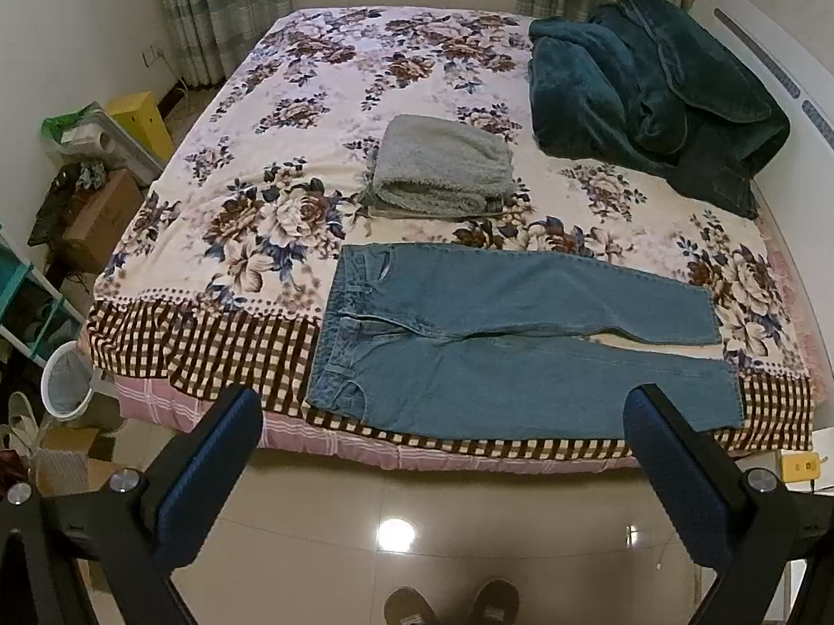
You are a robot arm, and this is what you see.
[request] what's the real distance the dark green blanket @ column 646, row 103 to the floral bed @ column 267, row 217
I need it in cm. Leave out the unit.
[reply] 105.2
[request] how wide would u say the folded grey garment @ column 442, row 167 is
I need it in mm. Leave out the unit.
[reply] 331
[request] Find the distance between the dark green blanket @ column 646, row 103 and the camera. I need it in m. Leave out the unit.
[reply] 1.074
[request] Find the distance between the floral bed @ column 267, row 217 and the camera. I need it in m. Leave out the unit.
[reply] 0.987
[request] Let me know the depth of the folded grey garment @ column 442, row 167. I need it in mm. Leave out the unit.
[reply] 969
